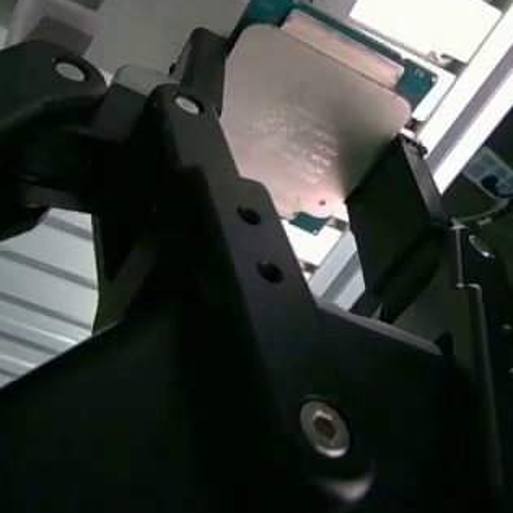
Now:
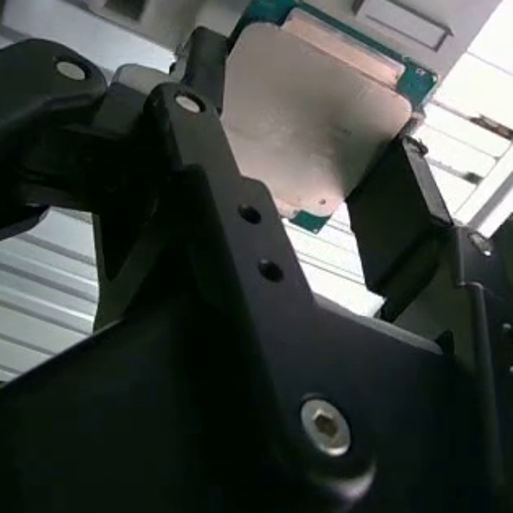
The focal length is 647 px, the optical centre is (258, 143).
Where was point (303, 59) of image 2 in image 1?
moved
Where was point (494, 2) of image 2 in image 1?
out of view
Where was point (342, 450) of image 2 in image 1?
on the gripper
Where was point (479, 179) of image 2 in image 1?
hidden
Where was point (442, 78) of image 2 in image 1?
hidden
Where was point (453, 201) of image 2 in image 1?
hidden
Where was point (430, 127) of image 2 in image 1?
hidden
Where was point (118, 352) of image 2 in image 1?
on the gripper
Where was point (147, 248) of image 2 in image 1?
on the gripper
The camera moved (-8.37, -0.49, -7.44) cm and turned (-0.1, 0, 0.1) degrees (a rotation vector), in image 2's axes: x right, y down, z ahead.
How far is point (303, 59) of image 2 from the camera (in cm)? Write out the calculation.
Match in image 1: it moved, so can't triangulate
Estimated depth ≈ 13.7 cm
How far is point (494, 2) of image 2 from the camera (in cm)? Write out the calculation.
Match in image 1: out of view, so can't triangulate
Estimated depth ≈ 37.4 cm
